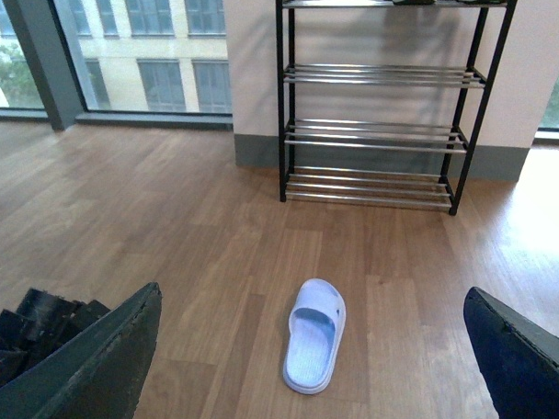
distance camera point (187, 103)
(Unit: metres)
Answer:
1.73 m
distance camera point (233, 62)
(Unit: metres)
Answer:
1.13 m
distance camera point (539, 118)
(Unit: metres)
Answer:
1.07 m
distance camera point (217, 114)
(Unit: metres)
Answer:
1.73 m
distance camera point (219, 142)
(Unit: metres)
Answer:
1.50 m
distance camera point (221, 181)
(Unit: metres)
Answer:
1.22 m
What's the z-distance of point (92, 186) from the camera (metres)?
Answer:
1.22 m
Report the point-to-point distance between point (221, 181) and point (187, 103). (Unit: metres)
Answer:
0.70 m
